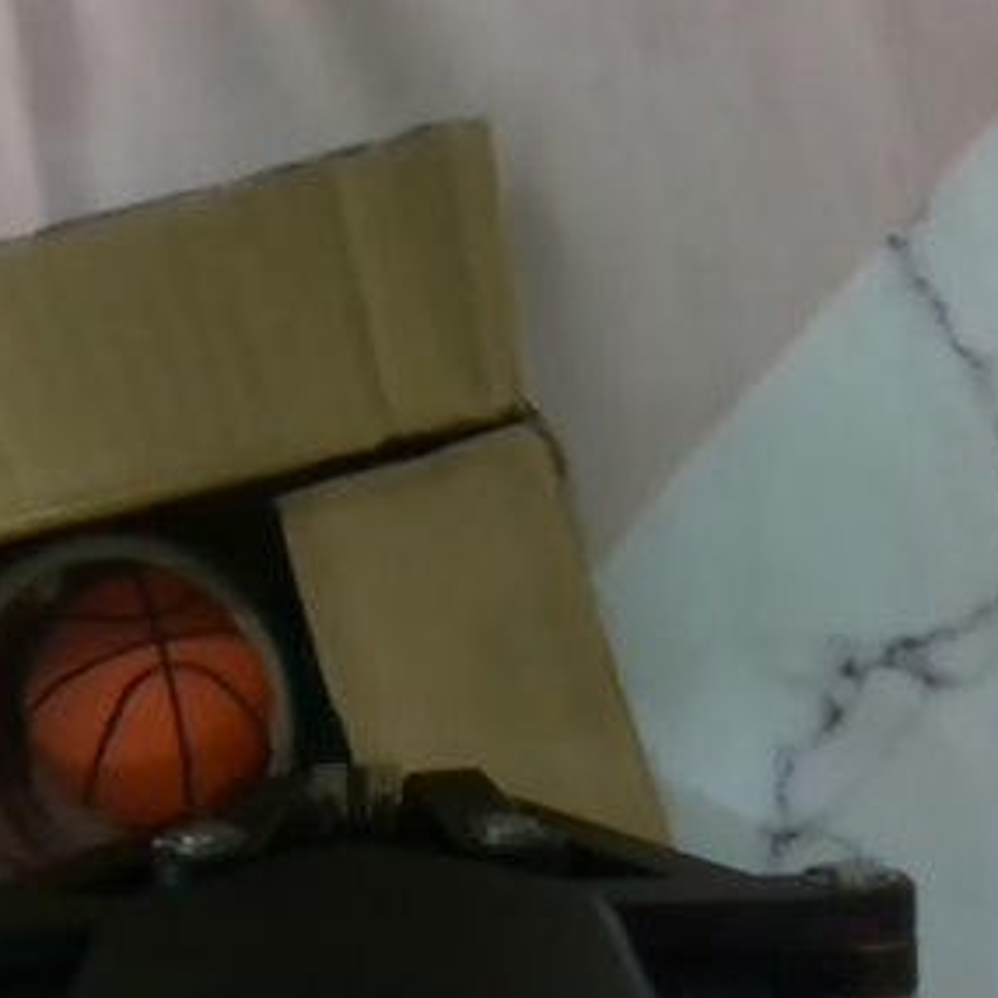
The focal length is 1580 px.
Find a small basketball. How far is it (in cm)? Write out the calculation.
Position in the image: (145, 674)
Edge pixels: (41, 762), (243, 637)
Span in pixels = sqrt((243 - 41)**2 + (762 - 637)**2) = 238 px
Real span ~ 5.5 cm
Distance from the camera = focal length * real span / span in pixels = 1580 * 5.5 / 238 = 36.5 cm
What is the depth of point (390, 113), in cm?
41.3
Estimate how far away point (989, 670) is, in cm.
41.1
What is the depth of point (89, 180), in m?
0.41
